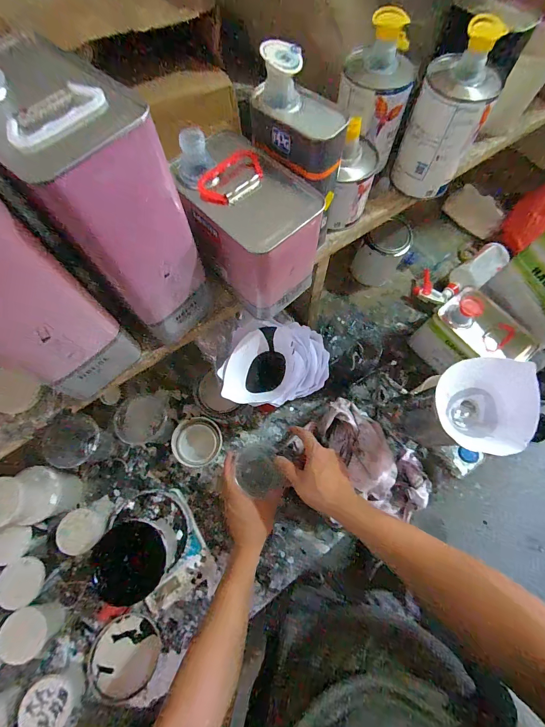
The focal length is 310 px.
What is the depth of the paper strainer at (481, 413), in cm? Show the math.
Edges: (434, 405), (540, 405)
Real size ~ 13.7 cm
Size in pixels = 540 - 434 = 106 px
Distance = focal length * real size / size in pixels = 310 * 13.7 / 106 = 40.1 cm
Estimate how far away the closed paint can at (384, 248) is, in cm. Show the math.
Edges: (402, 220), (361, 285)
Real size ~ 18.4 cm
Size in pixels = sqrt((402 - 361)**2 + (285 - 220)**2) = 77 px
Distance = focal length * real size / size in pixels = 310 * 18.4 / 77 = 74.1 cm
